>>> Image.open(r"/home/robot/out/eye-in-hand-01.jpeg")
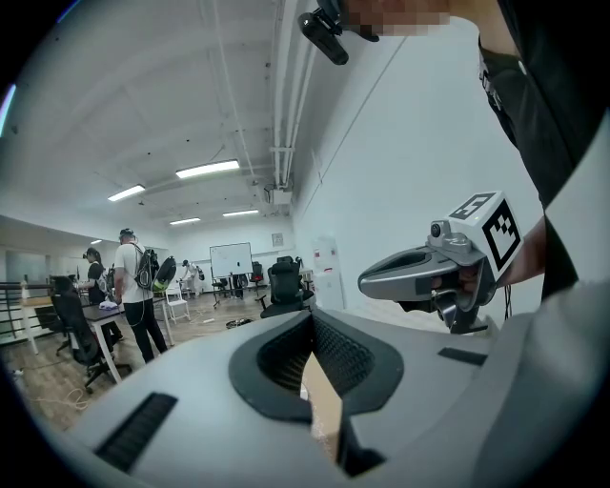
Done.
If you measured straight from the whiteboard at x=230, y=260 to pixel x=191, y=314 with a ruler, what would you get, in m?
1.86 metres.
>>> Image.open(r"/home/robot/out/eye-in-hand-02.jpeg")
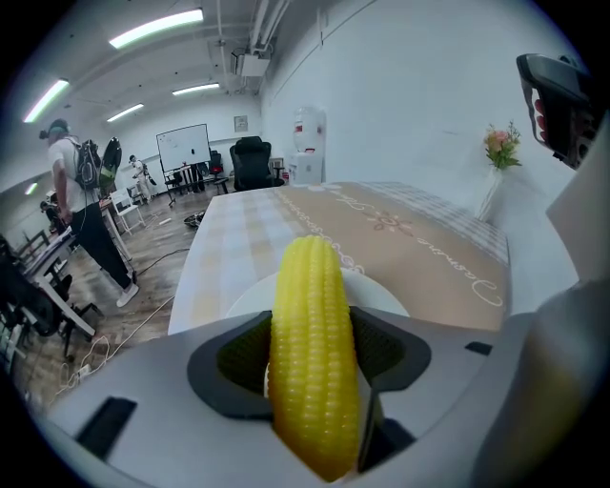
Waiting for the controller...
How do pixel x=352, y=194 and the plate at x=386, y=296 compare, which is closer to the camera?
The plate at x=386, y=296.
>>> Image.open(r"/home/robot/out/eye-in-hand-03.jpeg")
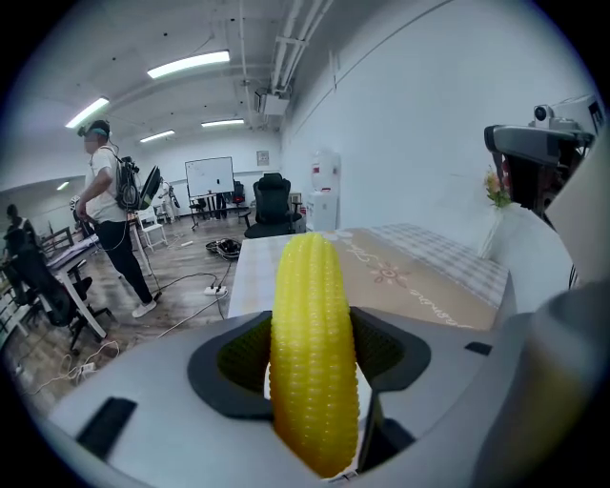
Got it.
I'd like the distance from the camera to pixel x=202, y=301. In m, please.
1.24 metres.
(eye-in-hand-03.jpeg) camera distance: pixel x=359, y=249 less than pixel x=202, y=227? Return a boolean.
True
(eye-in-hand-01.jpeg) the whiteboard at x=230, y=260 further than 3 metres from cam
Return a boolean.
True
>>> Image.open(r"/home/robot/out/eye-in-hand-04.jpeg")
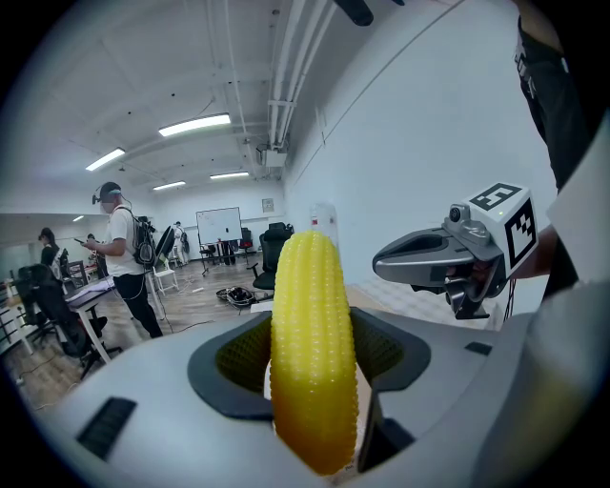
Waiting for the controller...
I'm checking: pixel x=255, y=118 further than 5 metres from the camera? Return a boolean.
False
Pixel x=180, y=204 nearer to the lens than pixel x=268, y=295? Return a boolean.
False
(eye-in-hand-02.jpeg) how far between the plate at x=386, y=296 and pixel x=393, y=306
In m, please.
0.01 metres.
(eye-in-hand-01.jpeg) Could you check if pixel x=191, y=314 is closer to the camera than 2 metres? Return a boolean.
False
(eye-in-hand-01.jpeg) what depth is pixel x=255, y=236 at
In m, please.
5.09 metres.
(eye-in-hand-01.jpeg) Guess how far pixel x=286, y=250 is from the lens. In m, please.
5.25 metres.
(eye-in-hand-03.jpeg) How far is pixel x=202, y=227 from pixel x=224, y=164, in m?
1.81 metres.
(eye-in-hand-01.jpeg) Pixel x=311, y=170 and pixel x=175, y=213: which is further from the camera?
Pixel x=175, y=213.
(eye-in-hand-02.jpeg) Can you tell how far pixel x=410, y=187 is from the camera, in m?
0.63 metres.
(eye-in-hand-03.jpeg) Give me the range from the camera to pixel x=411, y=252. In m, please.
0.44 metres.
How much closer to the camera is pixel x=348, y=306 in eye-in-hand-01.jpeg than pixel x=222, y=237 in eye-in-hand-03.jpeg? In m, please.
1.13 metres.
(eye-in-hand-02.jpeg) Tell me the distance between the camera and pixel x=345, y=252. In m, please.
0.20 metres.
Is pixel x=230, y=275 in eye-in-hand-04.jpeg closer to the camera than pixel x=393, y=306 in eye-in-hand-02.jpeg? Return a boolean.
False
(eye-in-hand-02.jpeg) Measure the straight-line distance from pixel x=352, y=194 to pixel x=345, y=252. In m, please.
0.30 metres.
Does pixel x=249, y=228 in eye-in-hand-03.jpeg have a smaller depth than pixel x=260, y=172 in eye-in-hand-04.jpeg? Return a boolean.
True
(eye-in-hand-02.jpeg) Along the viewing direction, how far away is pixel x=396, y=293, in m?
0.14 metres.
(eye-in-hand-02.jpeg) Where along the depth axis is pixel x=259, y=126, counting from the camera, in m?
4.06 metres.
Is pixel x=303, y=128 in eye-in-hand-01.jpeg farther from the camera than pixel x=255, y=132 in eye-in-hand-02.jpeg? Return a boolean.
False
